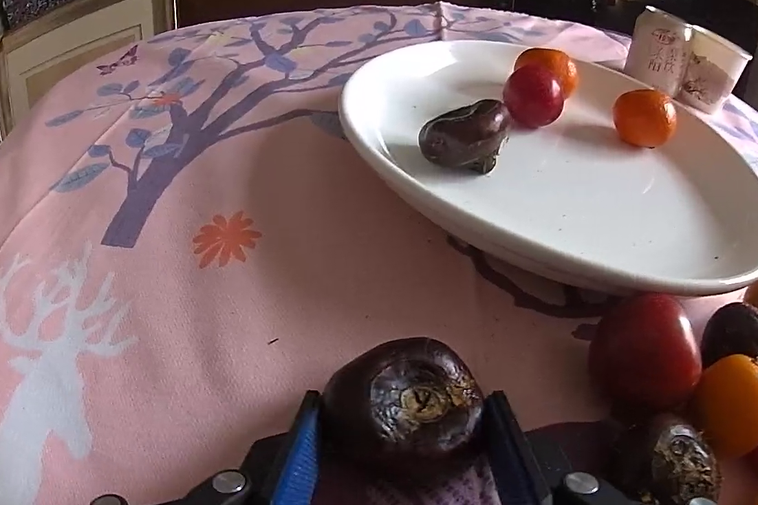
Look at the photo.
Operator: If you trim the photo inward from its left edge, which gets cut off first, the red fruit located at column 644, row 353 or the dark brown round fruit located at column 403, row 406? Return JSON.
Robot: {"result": "the dark brown round fruit"}
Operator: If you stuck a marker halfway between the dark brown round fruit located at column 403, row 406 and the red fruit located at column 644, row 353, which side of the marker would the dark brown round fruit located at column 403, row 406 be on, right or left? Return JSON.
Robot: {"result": "left"}
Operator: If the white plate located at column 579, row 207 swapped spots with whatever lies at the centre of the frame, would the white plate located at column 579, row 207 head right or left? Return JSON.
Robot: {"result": "left"}
